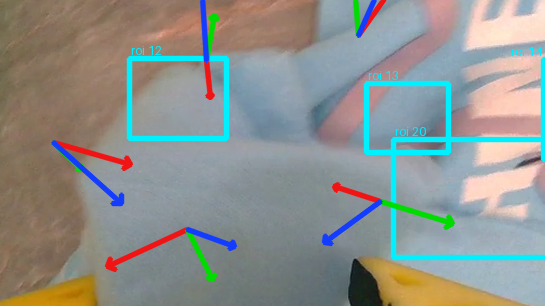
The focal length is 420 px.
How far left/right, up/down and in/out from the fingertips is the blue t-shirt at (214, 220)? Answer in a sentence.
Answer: To land the fingertips on the blue t-shirt at (214, 220), translate the gripper 0.005 meters left, 0.013 meters up and 0.005 meters forward.
